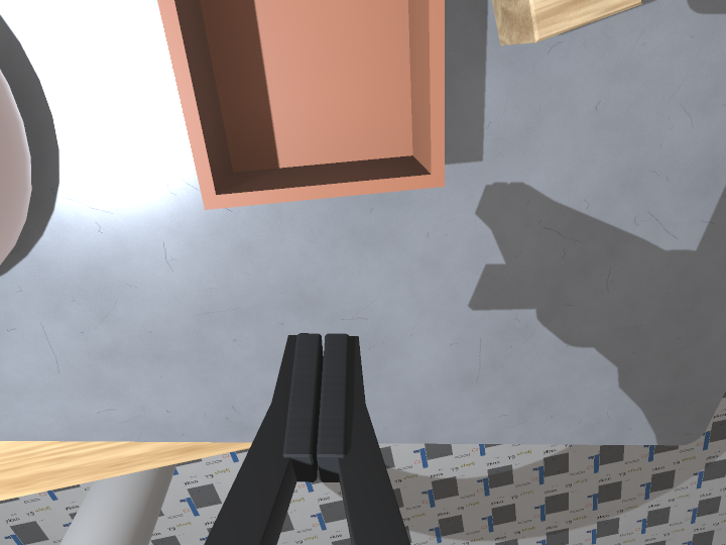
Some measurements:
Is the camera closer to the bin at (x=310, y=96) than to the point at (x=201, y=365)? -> yes
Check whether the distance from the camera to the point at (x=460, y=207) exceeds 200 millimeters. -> yes
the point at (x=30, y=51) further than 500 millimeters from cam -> no
